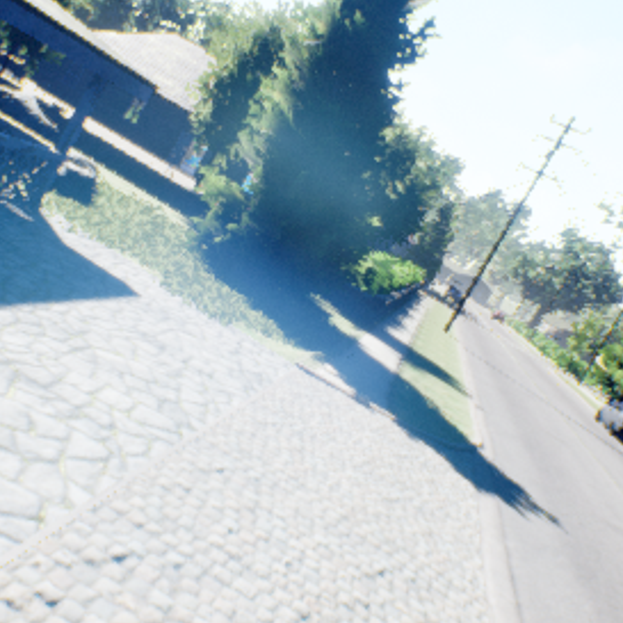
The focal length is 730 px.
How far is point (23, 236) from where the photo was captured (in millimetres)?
10579

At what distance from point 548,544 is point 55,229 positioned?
9.05 m

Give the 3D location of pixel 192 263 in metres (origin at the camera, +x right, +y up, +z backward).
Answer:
(-2.63, 1.12, -15.94)

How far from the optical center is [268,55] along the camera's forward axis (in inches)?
952

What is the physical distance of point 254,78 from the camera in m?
24.0

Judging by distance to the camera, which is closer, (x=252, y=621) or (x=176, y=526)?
(x=252, y=621)

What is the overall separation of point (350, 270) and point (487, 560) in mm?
10965

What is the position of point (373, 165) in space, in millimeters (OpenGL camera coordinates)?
(1516, 3715, -18025)

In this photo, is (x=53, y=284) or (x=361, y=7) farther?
(x=361, y=7)

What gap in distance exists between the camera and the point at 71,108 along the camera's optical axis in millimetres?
43251

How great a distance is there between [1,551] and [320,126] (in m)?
14.6

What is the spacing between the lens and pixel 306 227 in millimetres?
17789

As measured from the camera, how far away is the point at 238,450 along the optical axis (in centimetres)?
757

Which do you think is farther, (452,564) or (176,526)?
(452,564)

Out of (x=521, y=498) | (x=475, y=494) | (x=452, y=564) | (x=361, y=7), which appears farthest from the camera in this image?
(x=361, y=7)

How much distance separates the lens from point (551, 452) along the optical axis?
19.3 m

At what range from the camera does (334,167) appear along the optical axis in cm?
1756

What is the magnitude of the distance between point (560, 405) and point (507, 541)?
87.0 ft

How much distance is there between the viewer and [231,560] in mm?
5504

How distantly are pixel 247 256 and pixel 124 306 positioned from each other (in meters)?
7.58

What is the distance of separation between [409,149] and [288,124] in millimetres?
7679

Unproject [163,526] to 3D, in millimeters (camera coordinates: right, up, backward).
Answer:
(-1086, -1524, -5438)

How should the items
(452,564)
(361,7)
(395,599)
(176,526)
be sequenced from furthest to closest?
(361,7), (452,564), (395,599), (176,526)
